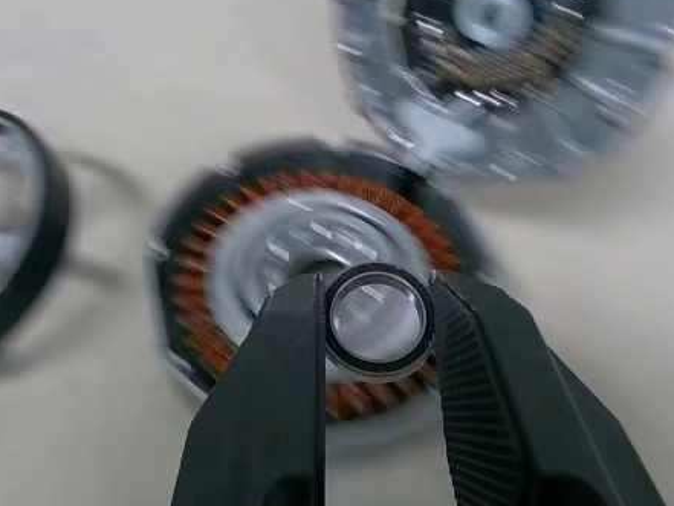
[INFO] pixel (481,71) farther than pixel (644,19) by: 2.4 centimeters.
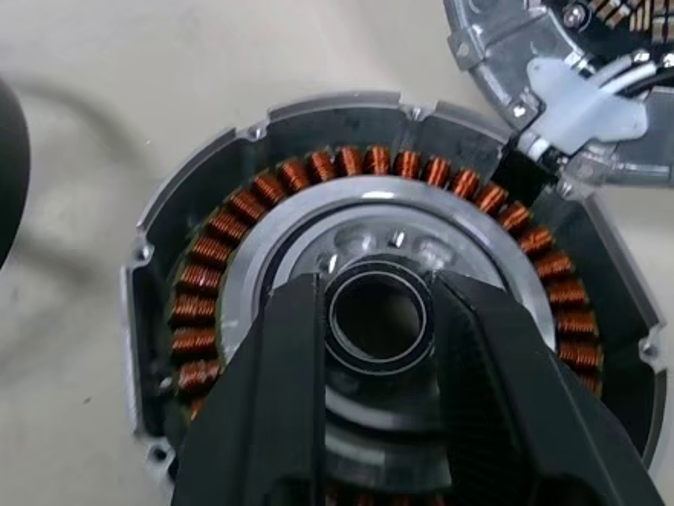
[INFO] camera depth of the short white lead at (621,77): 10.9 centimeters.
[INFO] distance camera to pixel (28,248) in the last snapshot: 12.6 centimeters.
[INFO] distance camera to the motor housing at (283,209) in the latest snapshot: 11.3 centimeters.
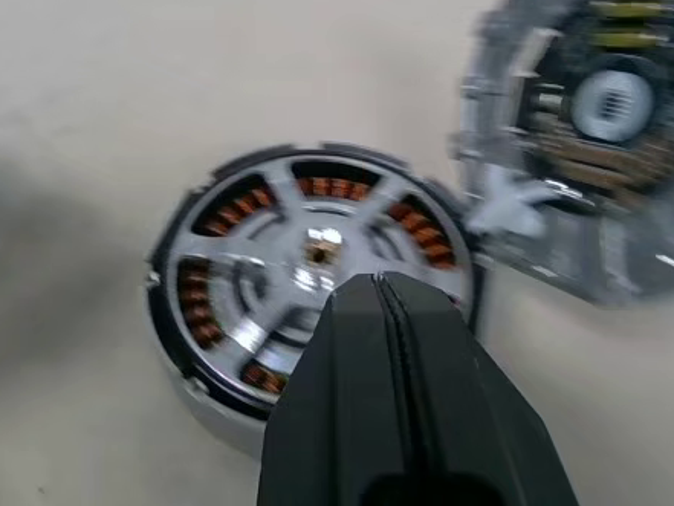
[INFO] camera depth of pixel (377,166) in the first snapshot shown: 18.2 centimeters.
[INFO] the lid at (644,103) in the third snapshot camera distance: 12.7 centimeters.
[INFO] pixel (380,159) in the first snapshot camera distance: 18.1 centimeters.
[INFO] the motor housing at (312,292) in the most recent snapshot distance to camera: 14.1 centimeters.
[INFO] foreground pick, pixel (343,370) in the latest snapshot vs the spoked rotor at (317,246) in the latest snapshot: Pixel (343,370) in the latest snapshot.
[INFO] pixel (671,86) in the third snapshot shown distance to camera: 12.2 centimeters.
